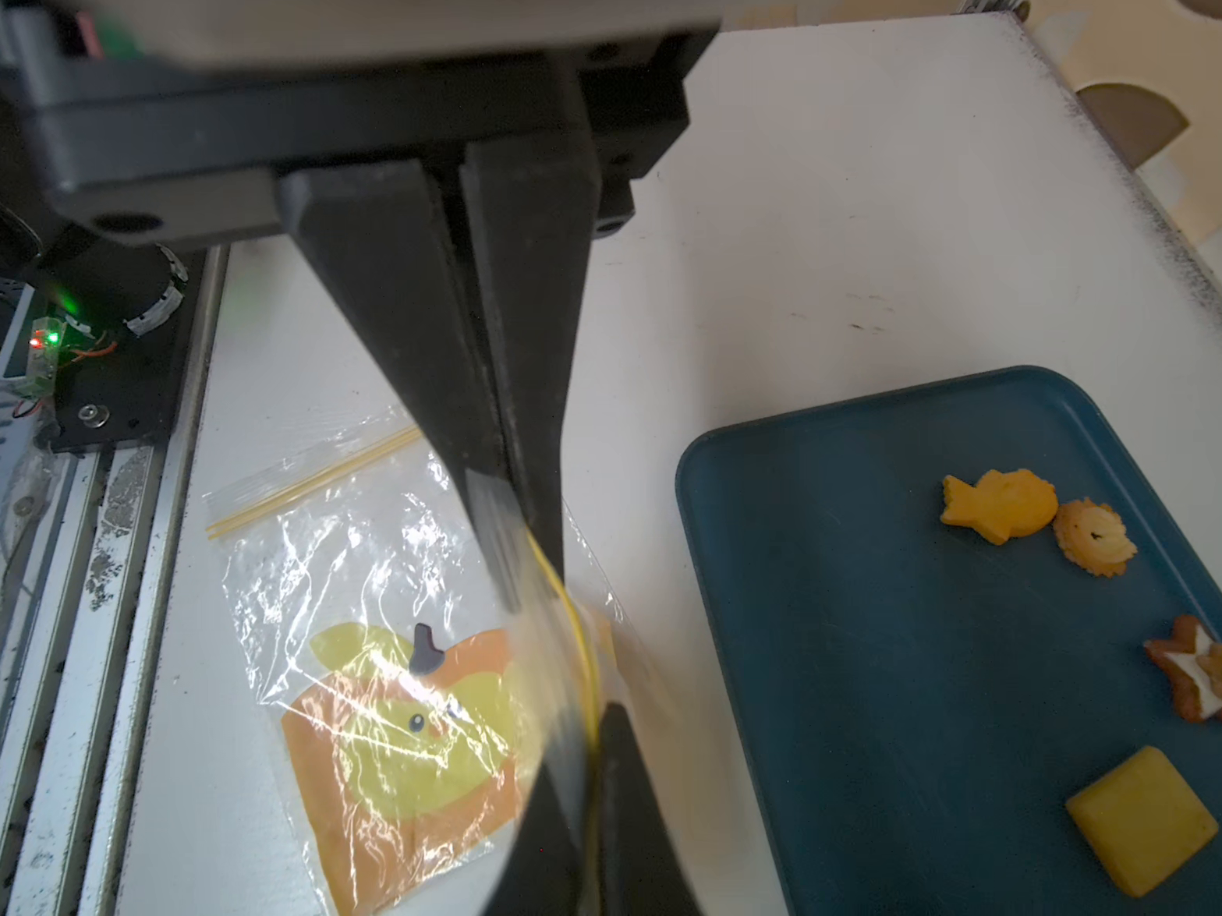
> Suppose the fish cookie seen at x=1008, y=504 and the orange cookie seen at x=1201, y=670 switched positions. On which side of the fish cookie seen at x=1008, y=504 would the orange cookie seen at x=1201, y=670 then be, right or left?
left
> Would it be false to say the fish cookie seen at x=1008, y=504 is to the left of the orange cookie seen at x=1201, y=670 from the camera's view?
no
